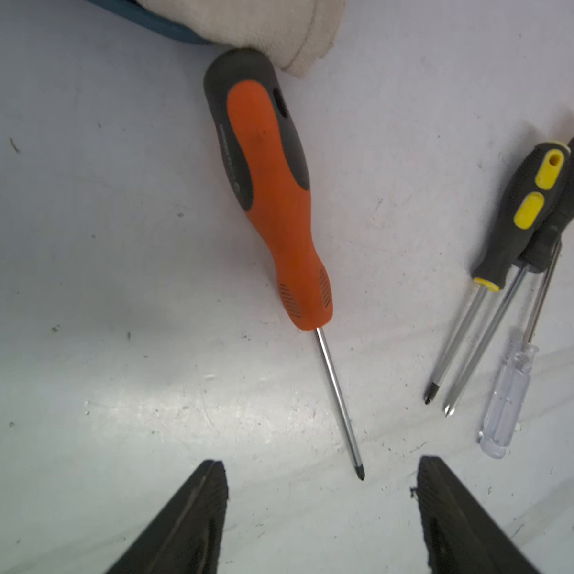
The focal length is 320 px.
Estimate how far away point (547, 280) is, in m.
0.214
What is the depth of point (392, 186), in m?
0.164
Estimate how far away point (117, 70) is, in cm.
11.3
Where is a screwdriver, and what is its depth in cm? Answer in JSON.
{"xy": [257, 132], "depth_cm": 10.7}
